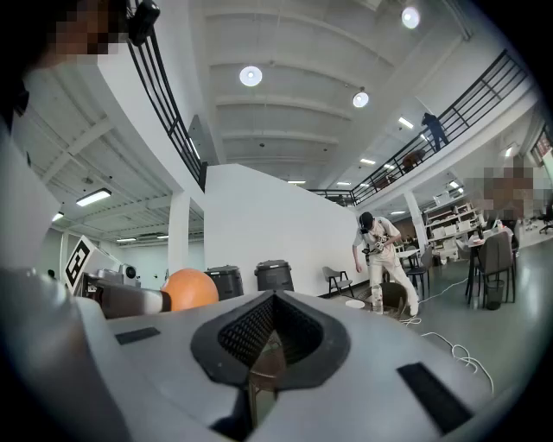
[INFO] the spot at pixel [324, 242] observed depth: 2.92 metres
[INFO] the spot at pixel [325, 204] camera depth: 3.20 metres
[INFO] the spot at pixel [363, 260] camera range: 3.03 metres
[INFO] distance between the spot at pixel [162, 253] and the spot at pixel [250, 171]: 4.53 metres
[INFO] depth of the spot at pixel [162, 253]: 3.99 metres
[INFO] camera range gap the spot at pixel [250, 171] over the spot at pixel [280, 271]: 1.10 metres
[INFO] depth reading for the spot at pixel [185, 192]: 1.79 metres
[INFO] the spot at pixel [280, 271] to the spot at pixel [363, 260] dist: 2.50 metres
